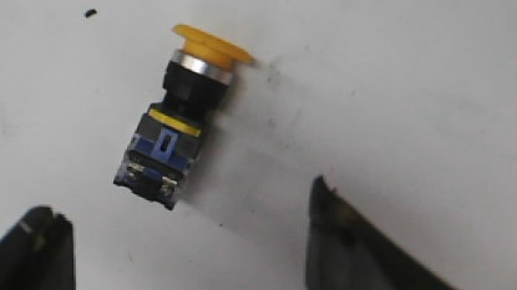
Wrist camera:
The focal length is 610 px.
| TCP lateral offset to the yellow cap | Right: 0.9 centimeters. |
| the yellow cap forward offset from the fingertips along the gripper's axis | 15.1 centimeters. |
